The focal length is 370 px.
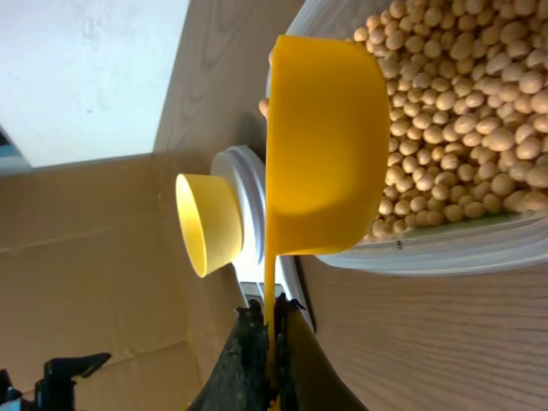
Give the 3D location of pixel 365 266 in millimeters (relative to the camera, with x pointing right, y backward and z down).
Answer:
(38, -157, 26)

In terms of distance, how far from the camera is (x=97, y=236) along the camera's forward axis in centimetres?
109.7

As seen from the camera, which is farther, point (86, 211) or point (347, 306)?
point (86, 211)

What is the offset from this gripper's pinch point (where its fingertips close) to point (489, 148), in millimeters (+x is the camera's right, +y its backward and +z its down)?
(78, -34, -54)

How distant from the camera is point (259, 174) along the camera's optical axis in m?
0.38

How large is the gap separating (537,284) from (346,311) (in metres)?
0.17

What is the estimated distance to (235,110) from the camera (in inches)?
18.18

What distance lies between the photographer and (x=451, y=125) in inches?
5.48

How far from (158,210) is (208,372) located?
514 millimetres

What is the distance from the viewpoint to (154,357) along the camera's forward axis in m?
1.10

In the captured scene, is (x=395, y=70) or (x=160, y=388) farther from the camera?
(x=160, y=388)

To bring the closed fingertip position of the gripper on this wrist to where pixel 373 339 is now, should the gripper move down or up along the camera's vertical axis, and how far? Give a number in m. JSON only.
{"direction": "down", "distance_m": 0.069}

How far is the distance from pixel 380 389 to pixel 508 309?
0.479 ft

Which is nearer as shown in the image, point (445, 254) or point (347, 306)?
point (445, 254)

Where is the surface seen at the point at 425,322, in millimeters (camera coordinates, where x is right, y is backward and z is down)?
(95, -236, 73)

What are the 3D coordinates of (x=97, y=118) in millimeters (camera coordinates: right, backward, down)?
(-420, -859, -208)

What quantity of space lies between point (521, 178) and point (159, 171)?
1.08 m

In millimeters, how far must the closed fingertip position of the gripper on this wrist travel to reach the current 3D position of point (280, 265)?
276

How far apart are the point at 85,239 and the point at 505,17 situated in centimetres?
116.5

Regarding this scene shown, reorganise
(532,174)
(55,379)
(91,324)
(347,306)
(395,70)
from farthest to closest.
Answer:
(91,324), (55,379), (347,306), (395,70), (532,174)

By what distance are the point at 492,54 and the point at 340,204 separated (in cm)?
8.3

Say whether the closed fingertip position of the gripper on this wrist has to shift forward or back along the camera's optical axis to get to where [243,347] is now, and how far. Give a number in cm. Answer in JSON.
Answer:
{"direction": "back", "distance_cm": 1.8}

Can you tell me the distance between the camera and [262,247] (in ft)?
1.27

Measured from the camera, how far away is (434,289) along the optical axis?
22.4 cm

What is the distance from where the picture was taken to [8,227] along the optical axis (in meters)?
1.01

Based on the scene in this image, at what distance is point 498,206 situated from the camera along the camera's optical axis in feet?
0.41

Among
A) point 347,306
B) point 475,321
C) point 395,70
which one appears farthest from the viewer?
point 347,306
